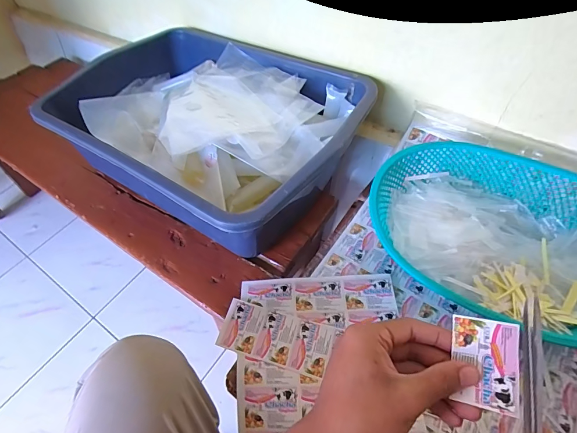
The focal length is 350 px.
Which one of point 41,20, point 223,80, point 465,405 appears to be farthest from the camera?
point 41,20

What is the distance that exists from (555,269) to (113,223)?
0.63 m

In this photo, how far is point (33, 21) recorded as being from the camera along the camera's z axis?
1.02 metres

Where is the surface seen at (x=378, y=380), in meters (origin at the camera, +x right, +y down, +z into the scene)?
(0.064, 0.118, 0.255)

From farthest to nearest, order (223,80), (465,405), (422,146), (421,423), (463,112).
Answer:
1. (223,80)
2. (463,112)
3. (422,146)
4. (421,423)
5. (465,405)

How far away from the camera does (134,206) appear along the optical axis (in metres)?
0.60

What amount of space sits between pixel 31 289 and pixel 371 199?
33.38 inches

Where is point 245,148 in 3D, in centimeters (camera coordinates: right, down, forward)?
(-6.4, -9.8, 49.2)

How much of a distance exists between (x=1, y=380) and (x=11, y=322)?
0.13m

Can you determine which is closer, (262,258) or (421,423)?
(421,423)

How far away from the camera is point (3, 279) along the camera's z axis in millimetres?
835

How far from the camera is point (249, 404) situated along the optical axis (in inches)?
15.87

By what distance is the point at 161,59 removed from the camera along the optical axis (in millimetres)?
720

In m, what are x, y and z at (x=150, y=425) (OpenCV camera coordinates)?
(-0.117, 0.175, 0.281)

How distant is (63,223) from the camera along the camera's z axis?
955 millimetres

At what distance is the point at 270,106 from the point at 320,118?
0.303 ft

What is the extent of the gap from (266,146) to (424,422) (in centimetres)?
39.3

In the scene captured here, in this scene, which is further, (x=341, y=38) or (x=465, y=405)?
(x=341, y=38)

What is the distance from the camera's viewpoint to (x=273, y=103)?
1.918ft

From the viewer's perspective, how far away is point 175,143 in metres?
0.49

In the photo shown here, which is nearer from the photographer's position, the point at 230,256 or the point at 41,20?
the point at 230,256

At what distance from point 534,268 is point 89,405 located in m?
0.52

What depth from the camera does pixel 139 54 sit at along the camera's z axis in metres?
0.69
